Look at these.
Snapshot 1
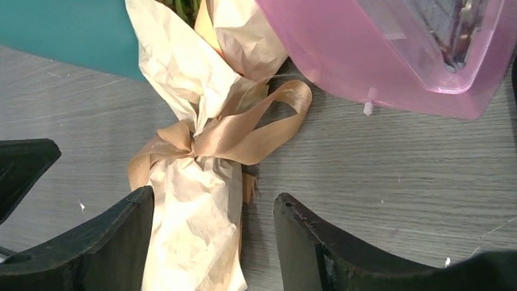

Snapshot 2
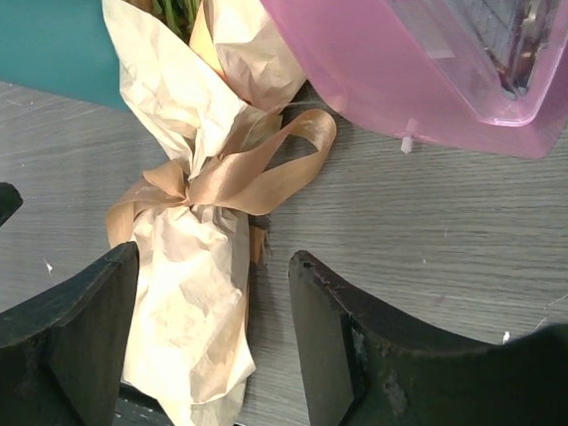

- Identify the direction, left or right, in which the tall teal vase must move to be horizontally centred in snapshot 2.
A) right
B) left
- A
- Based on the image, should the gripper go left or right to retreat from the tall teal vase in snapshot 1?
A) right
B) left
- A
